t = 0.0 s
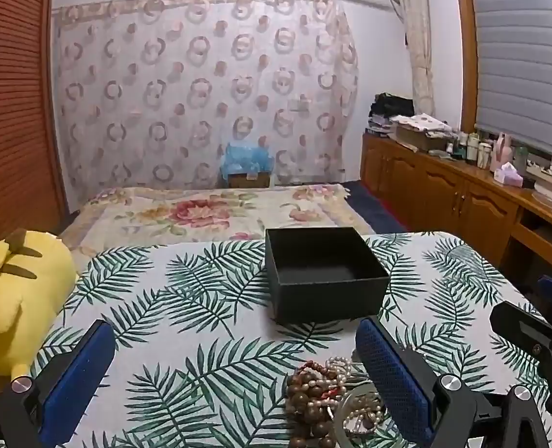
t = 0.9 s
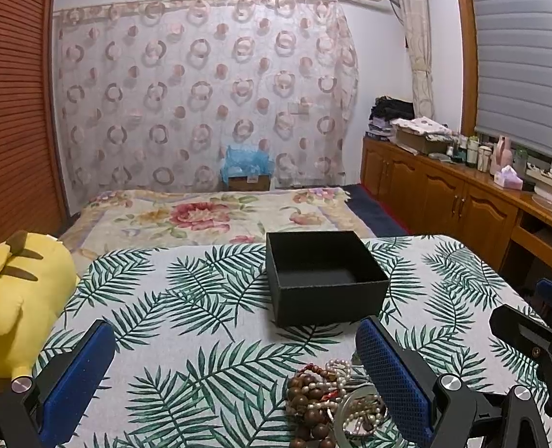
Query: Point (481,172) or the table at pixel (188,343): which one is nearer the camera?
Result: The table at pixel (188,343)
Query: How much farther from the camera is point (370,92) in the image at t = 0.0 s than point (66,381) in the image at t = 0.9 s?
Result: 2.17m
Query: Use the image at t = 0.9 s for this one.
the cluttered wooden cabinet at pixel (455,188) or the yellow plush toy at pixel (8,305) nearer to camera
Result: The yellow plush toy
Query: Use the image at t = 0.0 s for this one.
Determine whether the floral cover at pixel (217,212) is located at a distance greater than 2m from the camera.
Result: No
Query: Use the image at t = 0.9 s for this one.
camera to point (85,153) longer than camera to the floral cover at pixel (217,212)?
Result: Yes
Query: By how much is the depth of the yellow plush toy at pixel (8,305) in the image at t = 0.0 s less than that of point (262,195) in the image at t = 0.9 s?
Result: 1.17m
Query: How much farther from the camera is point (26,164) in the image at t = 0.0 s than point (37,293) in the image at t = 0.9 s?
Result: 0.36m
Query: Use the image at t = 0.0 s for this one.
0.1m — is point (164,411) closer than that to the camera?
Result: No
